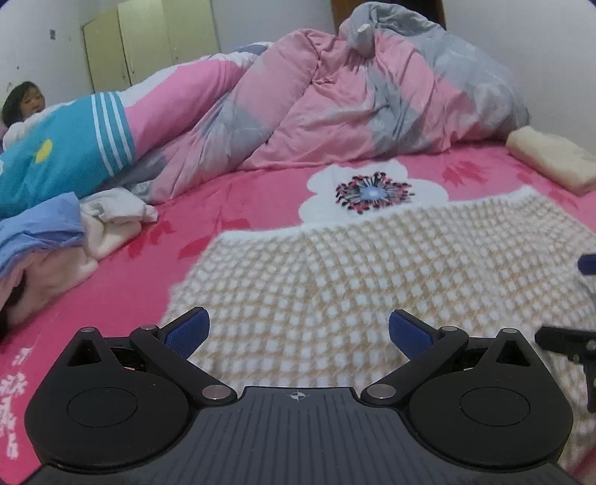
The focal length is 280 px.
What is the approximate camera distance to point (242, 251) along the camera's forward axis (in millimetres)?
260

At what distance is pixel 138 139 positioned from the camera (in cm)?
48.1

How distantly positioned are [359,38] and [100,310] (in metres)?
0.800

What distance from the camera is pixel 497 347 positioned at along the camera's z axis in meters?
0.074

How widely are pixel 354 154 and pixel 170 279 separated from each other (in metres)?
0.407

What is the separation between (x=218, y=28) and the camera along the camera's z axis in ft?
5.859

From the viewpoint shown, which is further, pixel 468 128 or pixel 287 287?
pixel 468 128

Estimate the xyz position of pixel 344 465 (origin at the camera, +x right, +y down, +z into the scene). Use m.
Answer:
(0.008, 0.042, 0.041)

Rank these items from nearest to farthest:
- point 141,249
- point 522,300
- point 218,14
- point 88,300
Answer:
point 522,300, point 88,300, point 141,249, point 218,14

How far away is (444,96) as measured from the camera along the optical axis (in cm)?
51.3

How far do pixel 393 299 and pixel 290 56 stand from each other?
682 mm

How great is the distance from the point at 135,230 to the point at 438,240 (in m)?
0.462

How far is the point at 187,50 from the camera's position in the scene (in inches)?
60.95

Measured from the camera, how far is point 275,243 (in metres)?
0.260

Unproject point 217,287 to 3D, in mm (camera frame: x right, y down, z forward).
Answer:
(-68, 34, 220)

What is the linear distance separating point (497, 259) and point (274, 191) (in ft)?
1.211

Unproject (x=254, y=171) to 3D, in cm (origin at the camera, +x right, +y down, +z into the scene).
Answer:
(-9.5, -15.2, 55.1)

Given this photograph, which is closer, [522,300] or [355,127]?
[522,300]

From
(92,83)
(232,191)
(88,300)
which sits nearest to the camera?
(88,300)

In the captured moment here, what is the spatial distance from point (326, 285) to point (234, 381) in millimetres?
95

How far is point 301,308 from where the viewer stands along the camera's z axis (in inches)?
7.64

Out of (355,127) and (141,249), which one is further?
(355,127)

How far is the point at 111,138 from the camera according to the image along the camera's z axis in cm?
44.6
